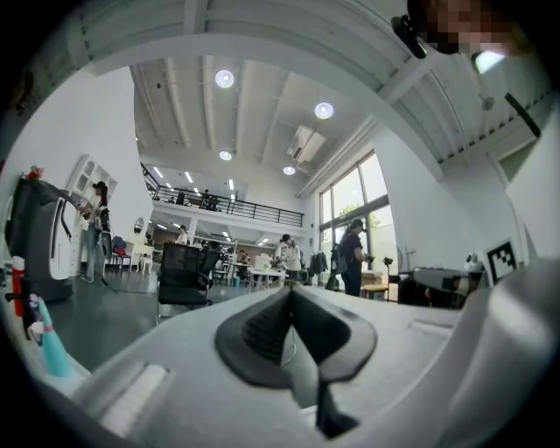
Q: need distance point (388, 138) to point (176, 232)
Give it in m. Reply in plain English.
A: Straight line: 9.90 metres.
Q: So which is further, point (374, 201) or point (297, 250)? Reply in plain English.
A: I'd go with point (374, 201).
Q: Is point (388, 138) less than 5.4 metres out from the lens? (Y/N)
A: Y.
